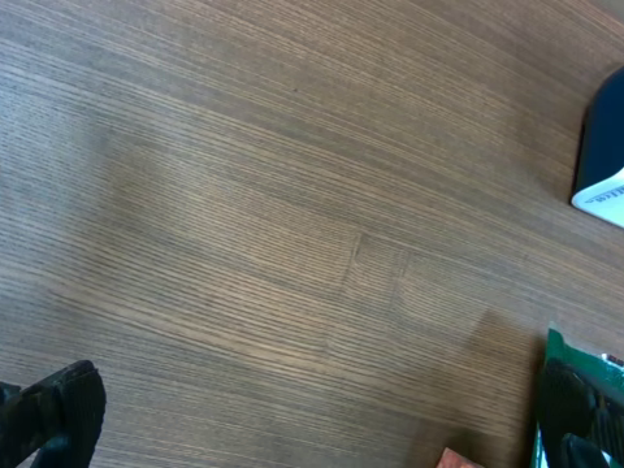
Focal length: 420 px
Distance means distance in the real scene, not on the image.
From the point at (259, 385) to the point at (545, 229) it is 24.4 centimetres.
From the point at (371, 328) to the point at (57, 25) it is 26.4 centimetres.
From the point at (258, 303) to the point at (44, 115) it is 16.2 centimetres.
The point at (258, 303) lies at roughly 25.7 centimetres from the camera.
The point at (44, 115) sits 24.0 centimetres from the camera.
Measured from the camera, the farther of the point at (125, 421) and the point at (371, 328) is the point at (371, 328).
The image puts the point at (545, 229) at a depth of 32.4 centimetres.
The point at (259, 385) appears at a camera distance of 25.0 centimetres.
